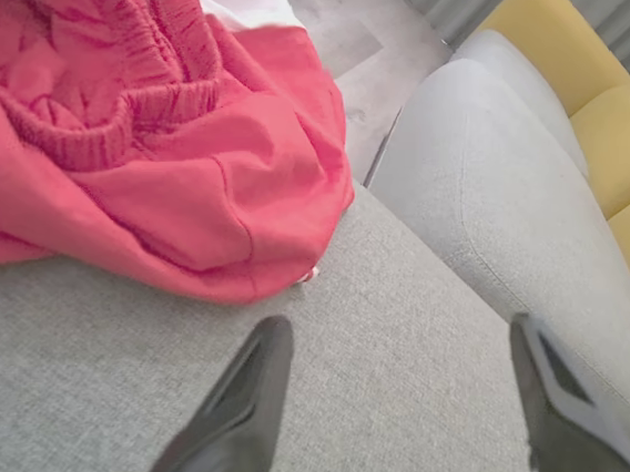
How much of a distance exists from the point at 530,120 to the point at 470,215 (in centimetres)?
77.0

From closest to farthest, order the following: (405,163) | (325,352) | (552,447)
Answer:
(552,447)
(325,352)
(405,163)

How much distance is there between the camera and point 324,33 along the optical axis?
1.887 meters

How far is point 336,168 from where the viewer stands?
0.258 metres

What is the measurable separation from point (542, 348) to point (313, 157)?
15.4 cm

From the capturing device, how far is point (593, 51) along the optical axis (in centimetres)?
253.6

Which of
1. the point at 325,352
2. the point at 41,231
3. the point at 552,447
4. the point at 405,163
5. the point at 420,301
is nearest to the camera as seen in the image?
the point at 552,447

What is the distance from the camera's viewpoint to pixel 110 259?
173 mm

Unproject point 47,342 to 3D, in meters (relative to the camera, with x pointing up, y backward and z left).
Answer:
(-0.033, -0.174, 0.080)

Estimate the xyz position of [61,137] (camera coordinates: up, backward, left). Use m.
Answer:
(0.028, -0.169, 0.071)

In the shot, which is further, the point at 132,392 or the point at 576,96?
the point at 576,96

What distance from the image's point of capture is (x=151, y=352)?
192mm

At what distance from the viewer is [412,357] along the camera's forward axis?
0.932 feet

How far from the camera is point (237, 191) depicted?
19.2 cm

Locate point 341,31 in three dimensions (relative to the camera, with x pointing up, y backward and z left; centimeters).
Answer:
(73.5, -203.5, -10.1)

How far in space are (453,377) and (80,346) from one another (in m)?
0.197

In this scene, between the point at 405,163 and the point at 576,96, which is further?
the point at 576,96

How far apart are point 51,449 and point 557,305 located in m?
0.607

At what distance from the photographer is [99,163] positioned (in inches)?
6.98

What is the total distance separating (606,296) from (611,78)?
2.207 meters

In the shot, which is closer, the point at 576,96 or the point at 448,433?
the point at 448,433

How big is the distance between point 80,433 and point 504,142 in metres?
0.912

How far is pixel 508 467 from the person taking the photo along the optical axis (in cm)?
27.2
